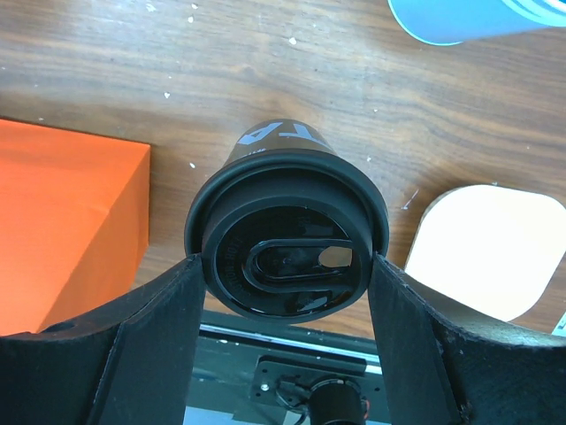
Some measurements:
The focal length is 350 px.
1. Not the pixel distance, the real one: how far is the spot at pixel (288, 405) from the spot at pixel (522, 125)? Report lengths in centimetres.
Approximately 40.2 centimetres
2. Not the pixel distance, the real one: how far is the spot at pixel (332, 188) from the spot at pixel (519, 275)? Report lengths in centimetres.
Approximately 29.8 centimetres
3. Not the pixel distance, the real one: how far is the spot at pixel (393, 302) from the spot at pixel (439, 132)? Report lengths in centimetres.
Approximately 25.9 centimetres
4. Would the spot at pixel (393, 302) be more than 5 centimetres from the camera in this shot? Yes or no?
Yes
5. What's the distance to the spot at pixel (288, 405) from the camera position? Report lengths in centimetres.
Approximately 43.2 centimetres
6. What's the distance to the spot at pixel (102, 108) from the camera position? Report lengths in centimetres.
Approximately 30.5 centimetres
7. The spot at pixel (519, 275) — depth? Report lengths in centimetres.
Approximately 33.6 centimetres
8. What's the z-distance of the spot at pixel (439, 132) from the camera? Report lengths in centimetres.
Approximately 31.8 centimetres
